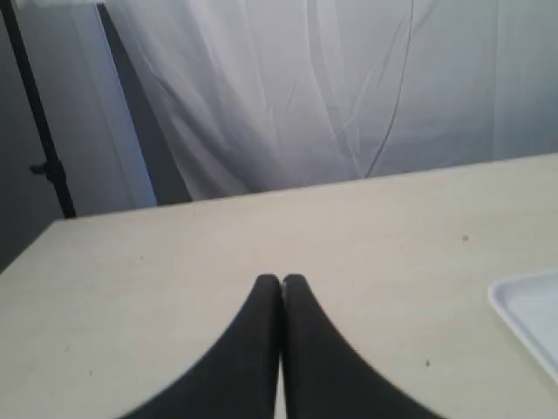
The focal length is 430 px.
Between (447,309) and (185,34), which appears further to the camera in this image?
(185,34)

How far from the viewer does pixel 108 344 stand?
0.435 meters

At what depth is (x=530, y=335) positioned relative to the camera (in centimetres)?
36.4

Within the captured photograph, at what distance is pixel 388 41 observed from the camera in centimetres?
73.9

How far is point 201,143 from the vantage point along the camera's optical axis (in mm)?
915

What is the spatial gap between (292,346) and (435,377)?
0.312m

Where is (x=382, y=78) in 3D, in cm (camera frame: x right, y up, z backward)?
(18.6, 19.8, -76.7)

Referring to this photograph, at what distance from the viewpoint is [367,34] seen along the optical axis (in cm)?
73.7

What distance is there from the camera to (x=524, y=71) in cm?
74.6

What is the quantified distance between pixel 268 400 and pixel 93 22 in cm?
84.1

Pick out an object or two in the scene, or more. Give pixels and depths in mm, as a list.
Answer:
- dark stand pole [38,122]: 750 mm

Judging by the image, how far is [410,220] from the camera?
0.569 m

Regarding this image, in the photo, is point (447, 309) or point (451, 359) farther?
point (447, 309)

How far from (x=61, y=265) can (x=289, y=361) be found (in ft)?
1.970

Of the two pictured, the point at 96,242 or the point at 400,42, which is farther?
the point at 400,42

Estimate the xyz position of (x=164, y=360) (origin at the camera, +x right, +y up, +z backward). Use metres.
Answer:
(-0.106, -0.159, -0.403)

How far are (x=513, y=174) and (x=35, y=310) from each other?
2.220 feet

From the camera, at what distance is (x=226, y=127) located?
2.798 ft
